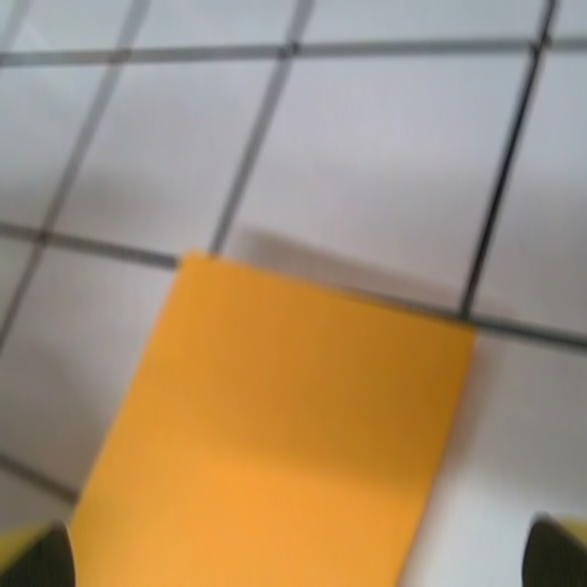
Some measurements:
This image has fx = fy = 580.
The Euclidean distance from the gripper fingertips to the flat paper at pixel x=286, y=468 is 0.086 meters.
